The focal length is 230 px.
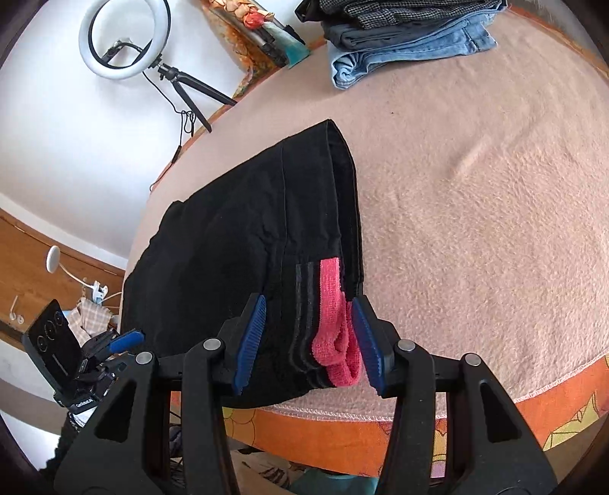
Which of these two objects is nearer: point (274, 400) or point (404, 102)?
point (274, 400)

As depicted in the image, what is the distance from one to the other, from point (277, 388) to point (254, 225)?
0.117 meters

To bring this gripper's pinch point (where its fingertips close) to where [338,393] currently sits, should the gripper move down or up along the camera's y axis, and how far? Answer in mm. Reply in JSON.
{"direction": "down", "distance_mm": 50}

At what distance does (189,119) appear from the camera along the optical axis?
52.2 centimetres

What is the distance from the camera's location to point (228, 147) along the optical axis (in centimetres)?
37.2

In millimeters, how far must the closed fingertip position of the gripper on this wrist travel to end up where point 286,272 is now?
29

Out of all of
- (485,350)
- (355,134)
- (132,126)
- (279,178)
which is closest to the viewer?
(485,350)

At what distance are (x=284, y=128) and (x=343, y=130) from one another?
0.101 meters

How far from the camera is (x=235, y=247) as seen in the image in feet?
0.598

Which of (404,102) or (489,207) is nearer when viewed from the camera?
(489,207)

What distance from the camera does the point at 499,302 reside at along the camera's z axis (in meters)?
0.090

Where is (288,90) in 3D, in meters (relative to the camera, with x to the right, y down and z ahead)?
(-0.030, -0.260, 0.332)

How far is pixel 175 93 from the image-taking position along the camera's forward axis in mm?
451

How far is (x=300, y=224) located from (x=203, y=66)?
543 millimetres

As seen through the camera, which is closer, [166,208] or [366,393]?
[366,393]

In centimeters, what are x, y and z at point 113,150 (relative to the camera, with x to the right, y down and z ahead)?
(-65.2, -32.5, 55.1)

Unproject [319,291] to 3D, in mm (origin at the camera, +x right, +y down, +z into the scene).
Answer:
(7, 25, 129)

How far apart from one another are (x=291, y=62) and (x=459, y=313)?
473 millimetres

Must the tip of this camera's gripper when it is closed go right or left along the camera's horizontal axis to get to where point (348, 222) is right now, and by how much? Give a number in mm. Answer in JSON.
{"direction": "right", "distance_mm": 26}

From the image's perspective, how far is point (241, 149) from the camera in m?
0.338

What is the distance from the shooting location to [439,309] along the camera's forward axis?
4.33 inches

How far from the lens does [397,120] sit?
19.0 centimetres

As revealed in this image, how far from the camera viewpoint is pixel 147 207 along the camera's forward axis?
24.63 inches

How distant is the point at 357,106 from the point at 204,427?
0.286m

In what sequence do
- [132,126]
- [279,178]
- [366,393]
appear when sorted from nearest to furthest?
[366,393] → [279,178] → [132,126]

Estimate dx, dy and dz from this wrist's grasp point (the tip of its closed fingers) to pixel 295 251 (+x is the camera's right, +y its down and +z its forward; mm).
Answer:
(-8, -33, 19)
